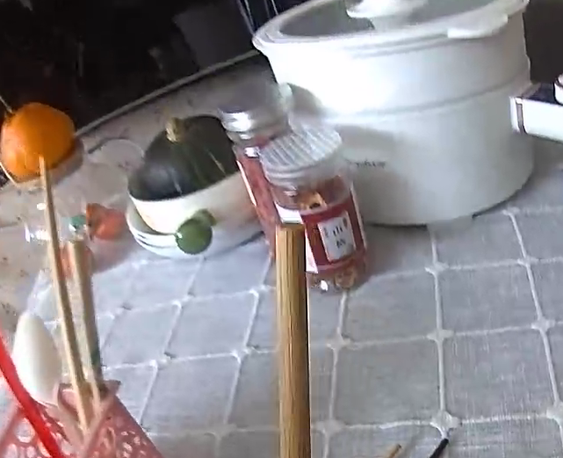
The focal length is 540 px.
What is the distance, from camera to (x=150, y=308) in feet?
1.562

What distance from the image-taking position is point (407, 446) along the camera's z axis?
0.290m

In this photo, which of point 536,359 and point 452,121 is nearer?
point 536,359

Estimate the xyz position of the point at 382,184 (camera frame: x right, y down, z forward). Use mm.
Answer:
(79, -37, 426)

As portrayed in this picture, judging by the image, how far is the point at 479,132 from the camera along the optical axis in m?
0.393

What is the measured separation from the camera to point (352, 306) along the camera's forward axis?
1.318ft

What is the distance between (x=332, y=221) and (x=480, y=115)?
0.141 metres

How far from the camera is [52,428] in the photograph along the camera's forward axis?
296 mm

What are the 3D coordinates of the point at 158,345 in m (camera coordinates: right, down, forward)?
(-0.102, 0.093, 0.430)

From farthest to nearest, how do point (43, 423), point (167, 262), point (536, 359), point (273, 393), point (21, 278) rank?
point (21, 278) > point (167, 262) > point (273, 393) > point (536, 359) > point (43, 423)

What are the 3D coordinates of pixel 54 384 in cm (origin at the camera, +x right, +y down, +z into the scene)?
(-12.7, 8.0, 27.2)

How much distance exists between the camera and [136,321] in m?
0.466

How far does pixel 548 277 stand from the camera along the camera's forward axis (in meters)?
0.365

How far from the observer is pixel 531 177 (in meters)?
0.469

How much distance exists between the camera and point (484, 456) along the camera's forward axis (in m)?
0.268

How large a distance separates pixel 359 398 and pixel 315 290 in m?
0.118

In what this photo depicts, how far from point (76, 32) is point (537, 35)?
1.714 feet

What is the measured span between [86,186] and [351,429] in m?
0.381

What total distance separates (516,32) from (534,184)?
5.92 inches

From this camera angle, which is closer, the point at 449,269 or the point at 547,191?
the point at 449,269

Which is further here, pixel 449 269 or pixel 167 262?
pixel 167 262

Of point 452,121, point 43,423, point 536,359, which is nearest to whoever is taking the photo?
point 43,423

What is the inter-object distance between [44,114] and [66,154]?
0.048 m
